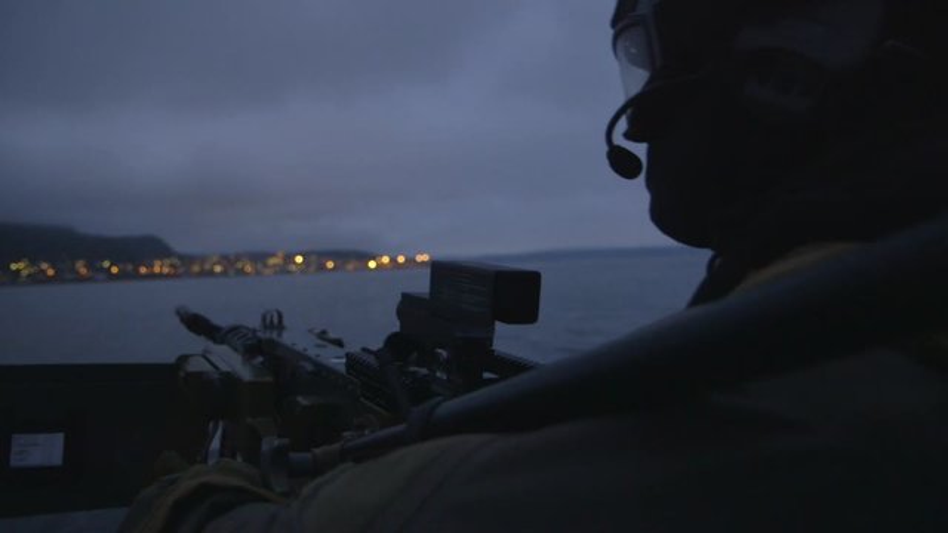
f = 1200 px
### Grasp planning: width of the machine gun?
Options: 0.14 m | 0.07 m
0.14 m

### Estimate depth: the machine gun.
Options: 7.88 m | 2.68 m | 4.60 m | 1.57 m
1.57 m

